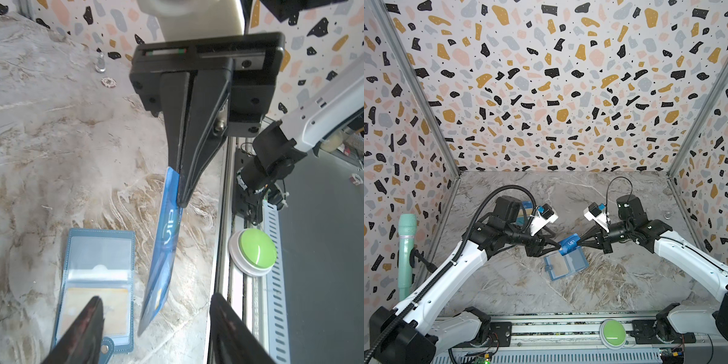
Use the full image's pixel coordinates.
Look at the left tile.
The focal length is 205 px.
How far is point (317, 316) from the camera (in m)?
0.381
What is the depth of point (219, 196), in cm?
46.3
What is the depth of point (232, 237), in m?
0.404
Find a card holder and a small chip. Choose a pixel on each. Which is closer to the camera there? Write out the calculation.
Card holder: at (100, 252), depth: about 31.7 cm
Small chip: at (107, 81), depth: about 55.8 cm
Comparison: 31.7 < 55.8
Closer: card holder
